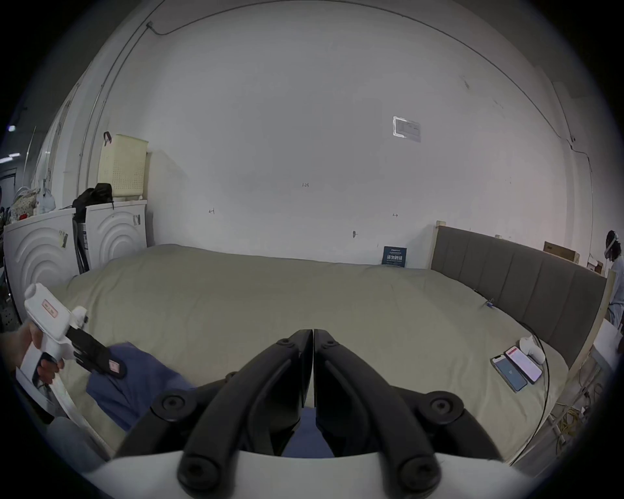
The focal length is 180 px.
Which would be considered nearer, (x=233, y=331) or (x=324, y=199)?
(x=233, y=331)

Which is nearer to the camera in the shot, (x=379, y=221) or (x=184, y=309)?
(x=184, y=309)

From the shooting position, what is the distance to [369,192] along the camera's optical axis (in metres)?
1.099

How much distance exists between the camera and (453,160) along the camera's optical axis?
3.356ft

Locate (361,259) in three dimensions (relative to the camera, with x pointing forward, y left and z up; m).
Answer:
(1.189, -0.328, -0.063)

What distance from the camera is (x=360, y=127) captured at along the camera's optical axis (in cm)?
100.5

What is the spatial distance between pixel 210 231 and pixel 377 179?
46.23 inches

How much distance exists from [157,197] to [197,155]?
1.609ft

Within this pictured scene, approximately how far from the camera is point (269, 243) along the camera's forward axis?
3.830 feet

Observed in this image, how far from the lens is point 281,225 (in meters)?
1.144

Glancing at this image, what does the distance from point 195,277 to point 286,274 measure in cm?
41.2

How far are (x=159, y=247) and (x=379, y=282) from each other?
4.765 feet

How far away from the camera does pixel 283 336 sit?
0.426 metres

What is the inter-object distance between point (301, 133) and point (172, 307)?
44.81 inches

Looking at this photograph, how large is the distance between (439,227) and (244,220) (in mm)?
1297

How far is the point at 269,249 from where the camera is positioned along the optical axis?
1.175 metres

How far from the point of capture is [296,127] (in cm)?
100.8

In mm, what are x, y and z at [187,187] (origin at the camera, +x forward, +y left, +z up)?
(1085, 898, 448)

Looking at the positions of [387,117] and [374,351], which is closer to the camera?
[374,351]

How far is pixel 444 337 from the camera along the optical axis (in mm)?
407

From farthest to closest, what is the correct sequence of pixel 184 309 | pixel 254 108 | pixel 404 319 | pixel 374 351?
pixel 254 108 → pixel 404 319 → pixel 184 309 → pixel 374 351

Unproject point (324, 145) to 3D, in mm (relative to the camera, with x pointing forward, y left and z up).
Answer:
(1036, -77, 651)

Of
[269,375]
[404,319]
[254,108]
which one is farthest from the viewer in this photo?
[254,108]
